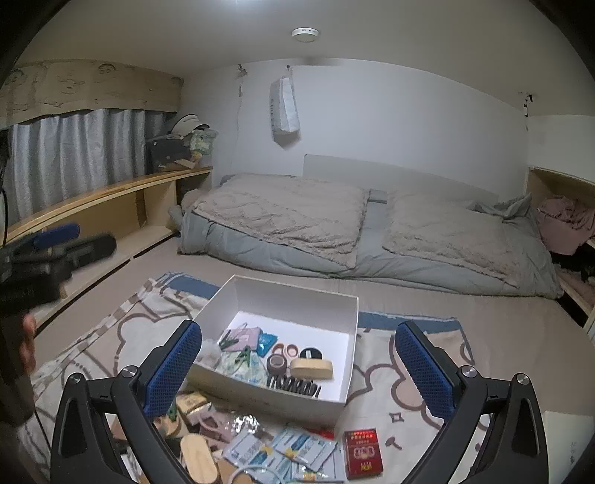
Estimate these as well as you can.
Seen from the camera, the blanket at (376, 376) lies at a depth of 42.5cm.
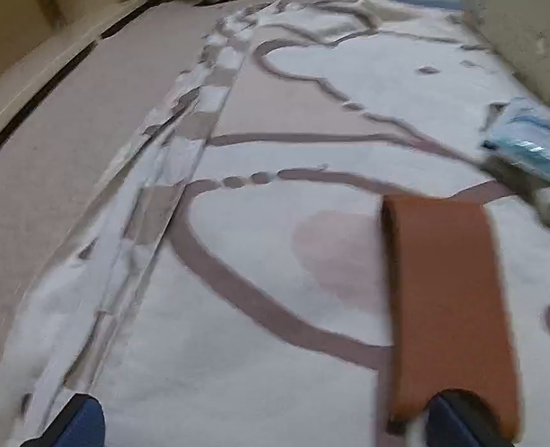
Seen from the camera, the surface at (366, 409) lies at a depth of 10.5cm.
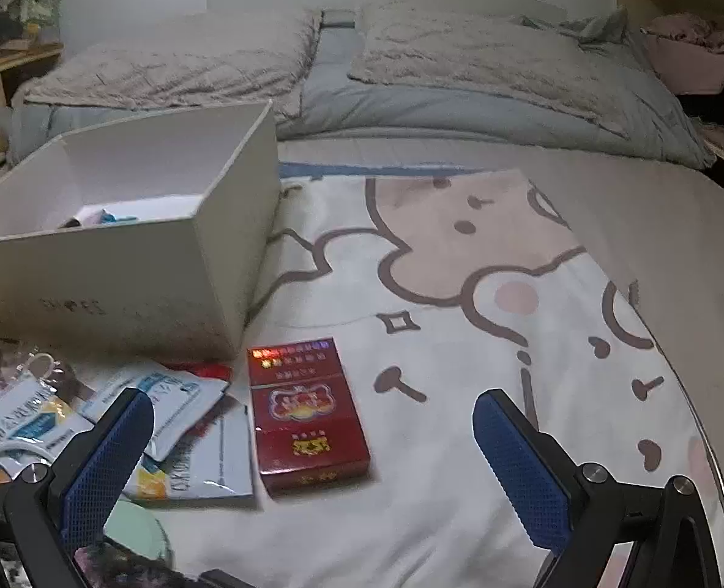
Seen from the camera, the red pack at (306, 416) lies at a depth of 19.0cm.
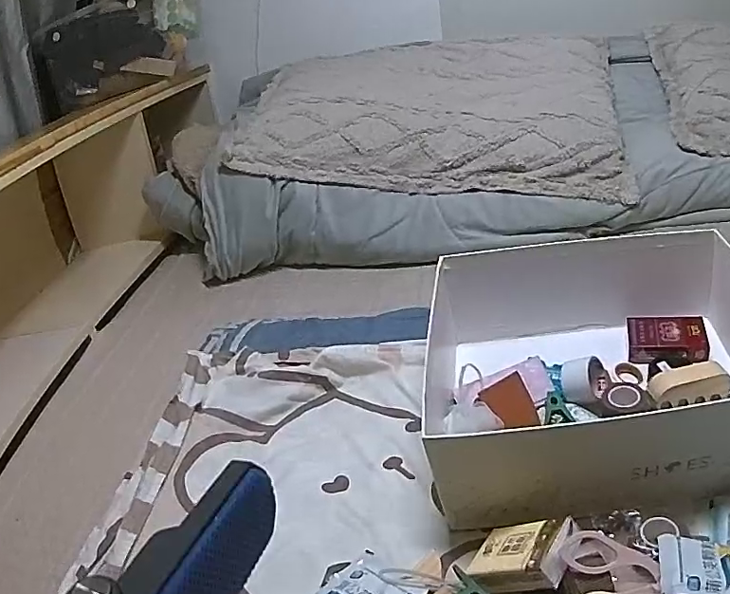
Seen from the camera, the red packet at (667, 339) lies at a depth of 54.5cm.
